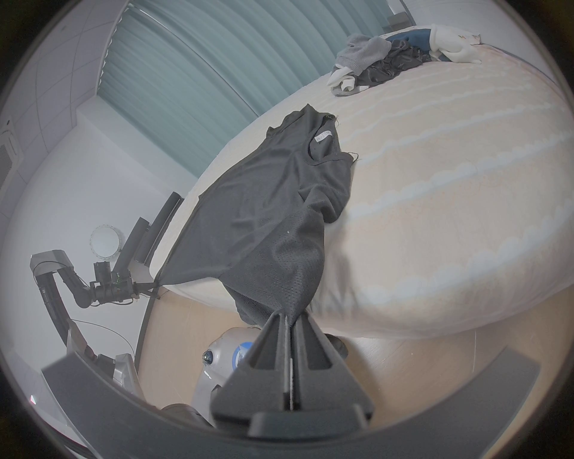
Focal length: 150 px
Measure how far point 266,160 and point 167,203 are from each other. In millimetres, please. Answer in JSON.
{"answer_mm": 2467}
Which lies at the greater depth: point 250,238 or point 210,102? Answer in JSON.
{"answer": "point 210,102"}
Who's closer to the camera, point 172,315 or point 217,142? Answer in JSON.
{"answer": "point 172,315"}
How far does point 323,102 lie from the point of view of this shot? In millimetres, please. Answer in JSON.
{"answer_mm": 380}
Looking at this photo, is point 266,160 or point 167,203 farther from where the picture was taken? Answer in JSON.
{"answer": "point 167,203"}
I'd like to know the distance between point 217,142 and point 323,102. In millimetres, please. Answer in JSON.
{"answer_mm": 1968}
